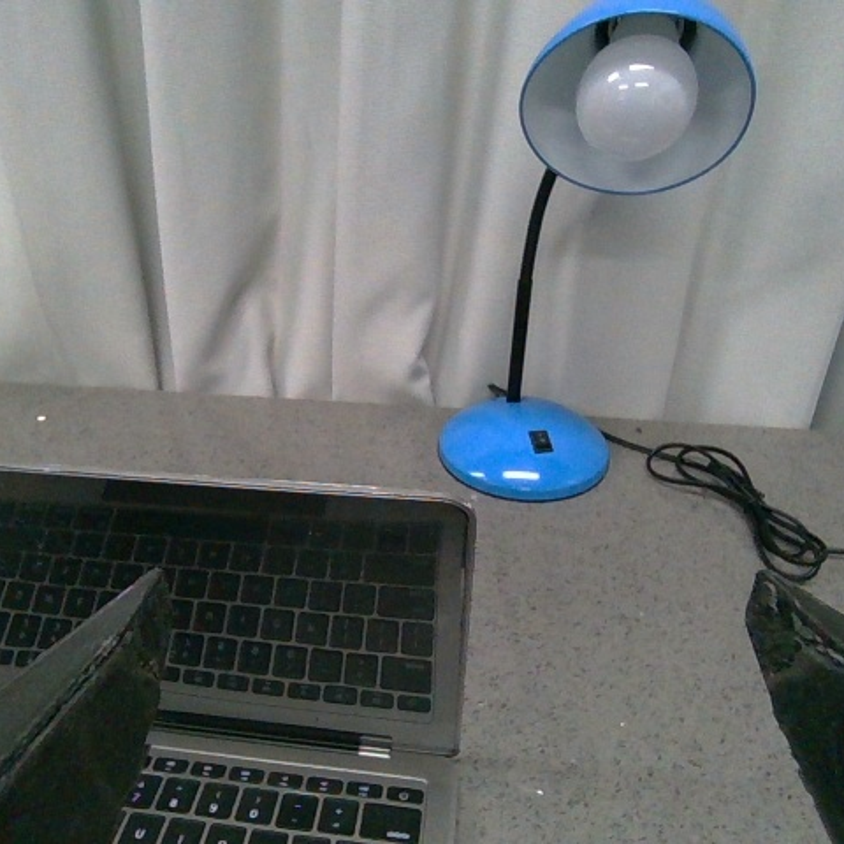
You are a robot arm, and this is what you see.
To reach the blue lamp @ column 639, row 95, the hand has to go right.
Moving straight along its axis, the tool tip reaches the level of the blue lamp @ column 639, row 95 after 0.318 meters.
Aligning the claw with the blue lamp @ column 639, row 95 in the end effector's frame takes 0.119 meters right and 0.040 meters up.
